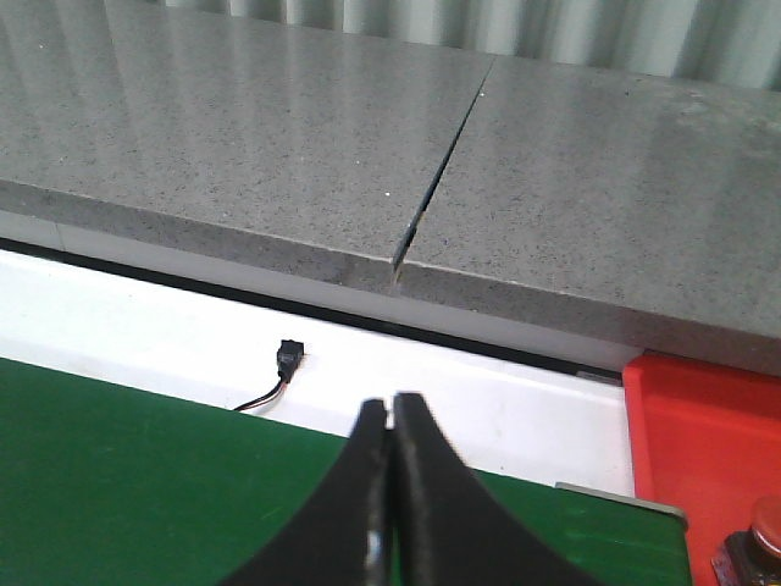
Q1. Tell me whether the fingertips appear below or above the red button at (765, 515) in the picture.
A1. above

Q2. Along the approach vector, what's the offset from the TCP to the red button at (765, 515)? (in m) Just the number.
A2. 0.193

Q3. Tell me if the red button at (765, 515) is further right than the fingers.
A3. yes

